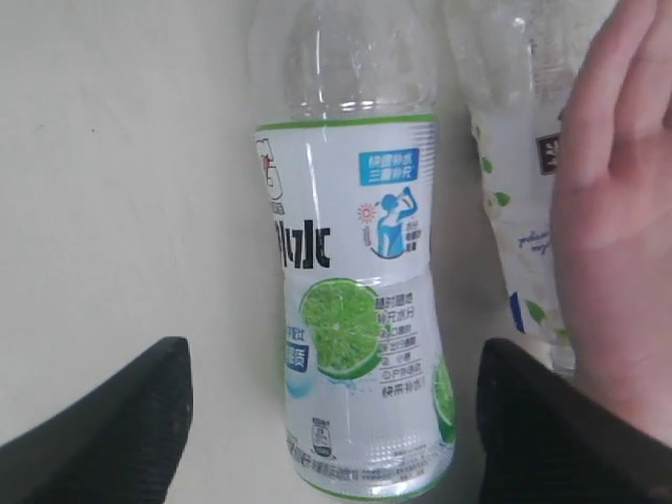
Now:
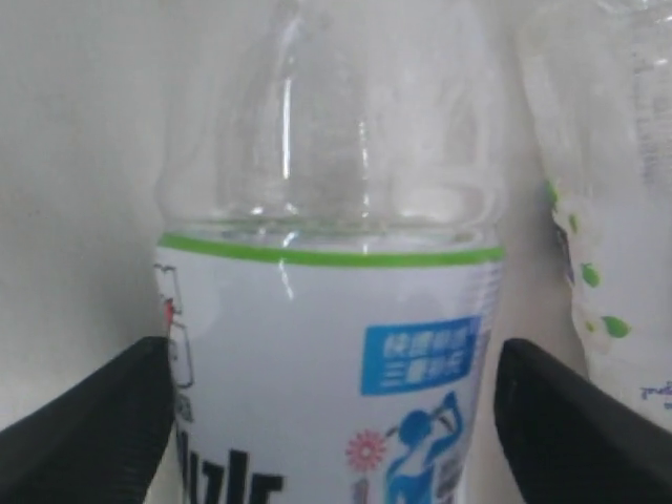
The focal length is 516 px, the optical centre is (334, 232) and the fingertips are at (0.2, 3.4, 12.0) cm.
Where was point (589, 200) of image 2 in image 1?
[484, 113]
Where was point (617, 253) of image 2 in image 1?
[502, 148]
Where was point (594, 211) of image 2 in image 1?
[487, 120]
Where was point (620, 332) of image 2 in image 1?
[504, 202]
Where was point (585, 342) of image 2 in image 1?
[489, 217]
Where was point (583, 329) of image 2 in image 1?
[487, 206]
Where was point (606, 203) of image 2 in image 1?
[494, 115]
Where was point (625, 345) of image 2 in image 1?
[508, 211]
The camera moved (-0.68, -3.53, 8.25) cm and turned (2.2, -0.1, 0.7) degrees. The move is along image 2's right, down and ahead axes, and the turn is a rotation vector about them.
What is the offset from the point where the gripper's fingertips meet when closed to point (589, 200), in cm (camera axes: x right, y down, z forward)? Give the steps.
Same point in image 1: (484, 113)
Lens distortion: small
Without the rotation = (484, 113) rotated by (-2.2, 0.1, -0.7) degrees = (482, 132)
Disparity in x = 482 − 589 = -107 px
Pixels from centre = 482 − 334 = 148 px
Depth = (focal length × move right − pixels from centre × move ahead) / disparity = (516 × (-0.68) − 148 × 8.25) / (-107) = (-350.88 − 1221) / (-107) = -1571.88 / (-107) = 14.7 cm
Right of the camera = (x − centre x) × depth / focal length = (589 − 334) × 14.7 / 516 = 7.3 cm
Down from the camera = (y − centre y) × depth / focal length = (200 − 232) × 14.7 / 516 = -0.9 cm
Offset = (right, down, depth) − fingertips = (7.3, -0.9, 14.7) − (0.2, 3.4, 12.0) = (7.1, -4.3, 2.7) cm
Is that point where the fingertips would close? no
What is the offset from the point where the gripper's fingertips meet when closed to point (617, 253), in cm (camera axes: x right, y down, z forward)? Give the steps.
Same point in image 1: (502, 148)
Lens distortion: small
Without the rotation = (502, 148) rotated by (-2.2, 0.1, -0.7) degrees = (501, 166)
Disparity in x = 501 − 617 = -116 px
Pixels from centre = 501 − 334 = 167 px
Depth = (focal length × move right − pixels from centre × move ahead) / disparity = (516 × (-0.68) − 167 × 8.25) / (-116) = (-350.88 − 1377.75) / (-116) = -1728.63 / (-116) = 14.9 cm
Right of the camera = (x − centre x) × depth / focal length = (617 − 334) × 14.9 / 516 = 8.2 cm
Down from the camera = (y − centre y) × depth / focal length = (253 − 232) × 14.9 / 516 = 0.6 cm
Offset = (right, down, depth) − fingertips = (8.2, 0.6, 14.9) − (0.2, 3.4, 12.0) = (8.0, -2.8, 2.9) cm
Is that point where the fingertips would close? no
